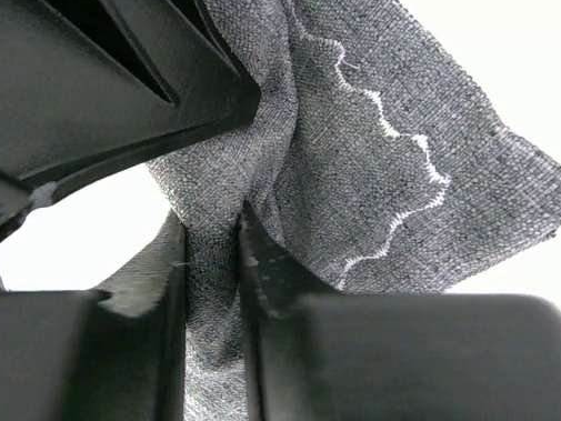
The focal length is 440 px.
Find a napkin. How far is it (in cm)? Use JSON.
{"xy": [367, 154], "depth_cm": 11.8}
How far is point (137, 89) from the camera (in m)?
0.089
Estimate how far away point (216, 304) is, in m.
0.125
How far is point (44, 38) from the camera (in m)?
0.072
